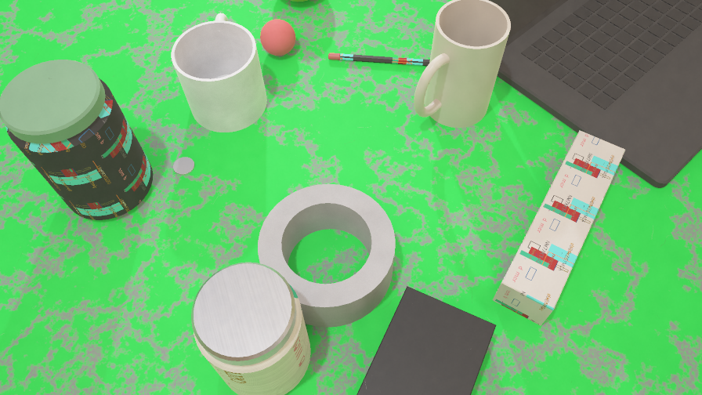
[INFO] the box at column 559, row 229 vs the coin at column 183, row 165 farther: the coin
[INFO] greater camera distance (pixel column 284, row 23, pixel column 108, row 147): pixel column 284, row 23
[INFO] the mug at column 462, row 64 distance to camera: 528mm
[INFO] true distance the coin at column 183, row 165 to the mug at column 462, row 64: 291mm
